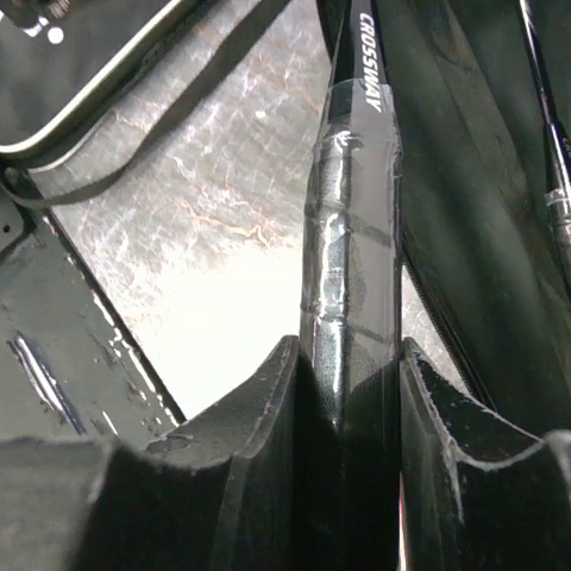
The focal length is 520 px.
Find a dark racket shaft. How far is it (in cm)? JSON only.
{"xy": [347, 397], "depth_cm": 11.9}
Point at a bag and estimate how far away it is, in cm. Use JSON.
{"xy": [477, 249], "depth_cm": 29.9}
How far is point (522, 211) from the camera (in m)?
0.30
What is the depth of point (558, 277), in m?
0.29
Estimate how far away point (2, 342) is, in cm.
35.9
